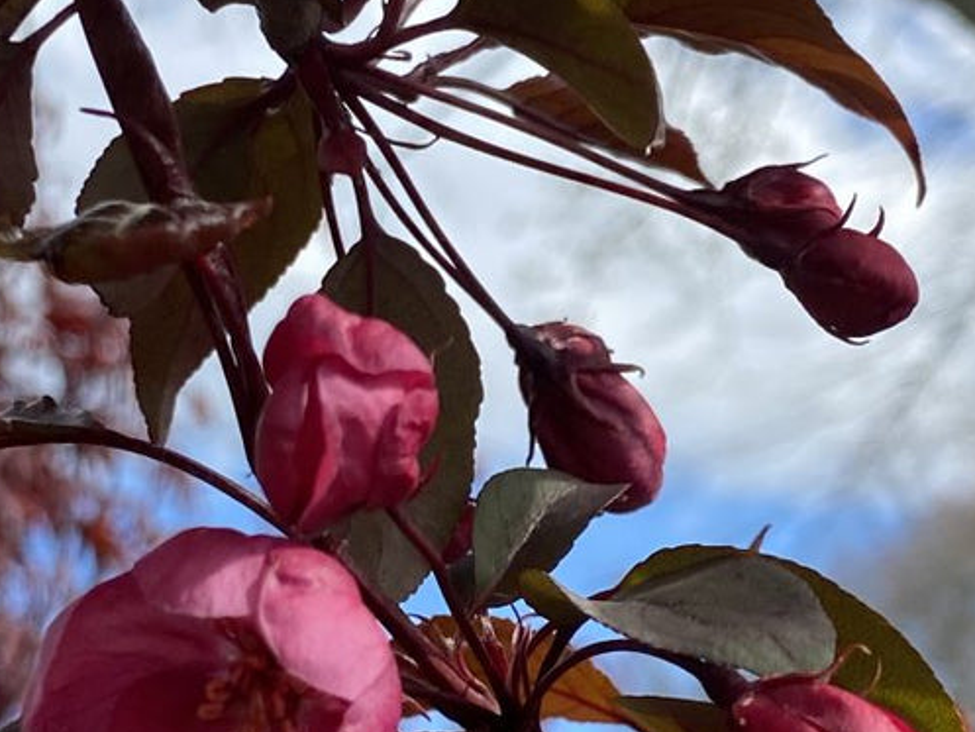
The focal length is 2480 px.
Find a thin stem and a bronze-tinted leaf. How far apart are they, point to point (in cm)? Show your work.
Thin stem: at (516, 154), depth ≈ 24.1 cm
Bronze-tinted leaf: at (224, 173), depth ≈ 23.9 cm
Difference in the image plane ≈ 2.8 cm
Depth difference = 24.1 − 23.9 = 0.2 cm
Distance = √(difference in the image plane² + depth difference²) = √(2.8² + 0.2²) = 2.8 cm
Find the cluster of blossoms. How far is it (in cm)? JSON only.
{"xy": [301, 729], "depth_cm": 19.1}
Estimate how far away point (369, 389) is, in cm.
19.1
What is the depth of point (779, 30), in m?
0.25
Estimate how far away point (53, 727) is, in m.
0.19
